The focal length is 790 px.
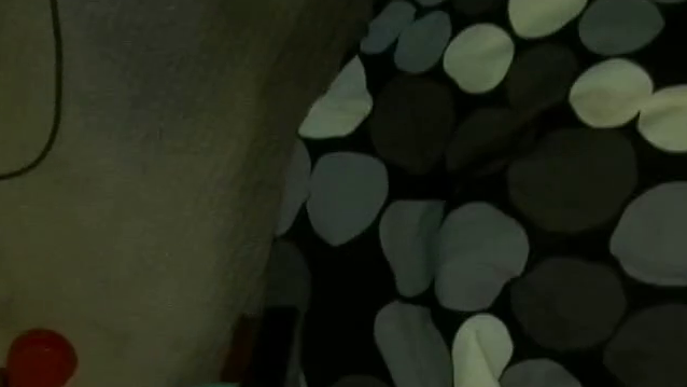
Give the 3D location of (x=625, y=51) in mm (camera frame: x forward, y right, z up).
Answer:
(536, 189, 95)

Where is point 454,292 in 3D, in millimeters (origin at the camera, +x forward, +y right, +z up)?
(542, 77, -69)

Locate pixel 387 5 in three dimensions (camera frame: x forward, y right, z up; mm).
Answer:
(653, 36, 151)

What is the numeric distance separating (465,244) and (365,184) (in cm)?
10.4

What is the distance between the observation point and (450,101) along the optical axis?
0.591 m

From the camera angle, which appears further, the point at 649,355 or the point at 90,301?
the point at 90,301

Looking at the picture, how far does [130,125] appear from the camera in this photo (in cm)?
130.0

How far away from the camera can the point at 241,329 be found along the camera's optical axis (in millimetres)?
1334

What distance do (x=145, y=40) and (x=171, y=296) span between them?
43.1 centimetres

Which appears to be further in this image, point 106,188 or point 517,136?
point 106,188

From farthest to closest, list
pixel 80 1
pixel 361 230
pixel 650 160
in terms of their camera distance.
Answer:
pixel 80 1
pixel 361 230
pixel 650 160

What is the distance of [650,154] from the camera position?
53.0 cm

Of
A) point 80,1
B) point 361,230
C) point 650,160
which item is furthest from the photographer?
point 80,1

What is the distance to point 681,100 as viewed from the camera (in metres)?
0.523

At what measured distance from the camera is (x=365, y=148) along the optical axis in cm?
62.5

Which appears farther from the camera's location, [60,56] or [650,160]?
[60,56]

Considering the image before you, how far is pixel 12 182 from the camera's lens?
52.43 inches

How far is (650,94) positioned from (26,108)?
1.052m

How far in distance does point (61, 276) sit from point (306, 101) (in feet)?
1.722

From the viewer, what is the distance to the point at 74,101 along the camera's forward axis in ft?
4.240

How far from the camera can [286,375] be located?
0.131m

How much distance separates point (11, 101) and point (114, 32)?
20.7cm

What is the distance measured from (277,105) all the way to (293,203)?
2.100 feet
